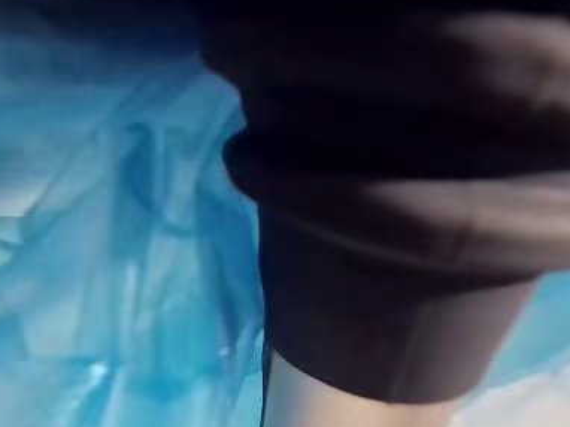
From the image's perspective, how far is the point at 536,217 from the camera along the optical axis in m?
0.106

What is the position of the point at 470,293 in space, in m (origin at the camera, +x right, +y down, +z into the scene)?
(0.043, 0.019, 0.112)

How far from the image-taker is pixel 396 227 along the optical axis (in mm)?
102

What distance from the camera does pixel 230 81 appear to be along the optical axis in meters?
0.088

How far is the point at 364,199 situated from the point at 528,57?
4.5cm

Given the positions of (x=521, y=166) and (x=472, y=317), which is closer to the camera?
(x=521, y=166)

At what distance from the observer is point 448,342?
164 mm

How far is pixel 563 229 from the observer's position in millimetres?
145

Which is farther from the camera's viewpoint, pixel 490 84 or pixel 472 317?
pixel 472 317

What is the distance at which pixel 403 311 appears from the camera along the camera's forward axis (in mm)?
116

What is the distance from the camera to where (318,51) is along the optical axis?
8.5 centimetres

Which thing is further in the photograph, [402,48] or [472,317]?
[472,317]

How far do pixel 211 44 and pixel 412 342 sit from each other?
11.9 centimetres

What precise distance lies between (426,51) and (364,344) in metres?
0.076

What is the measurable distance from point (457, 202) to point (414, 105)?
22mm

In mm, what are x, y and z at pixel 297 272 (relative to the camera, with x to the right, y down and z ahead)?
(3, 16, 119)

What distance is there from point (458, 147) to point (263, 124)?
1.57 inches

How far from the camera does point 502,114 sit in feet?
0.306

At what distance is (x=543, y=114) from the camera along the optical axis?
118mm

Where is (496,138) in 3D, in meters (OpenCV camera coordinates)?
(0.041, -0.014, 0.097)
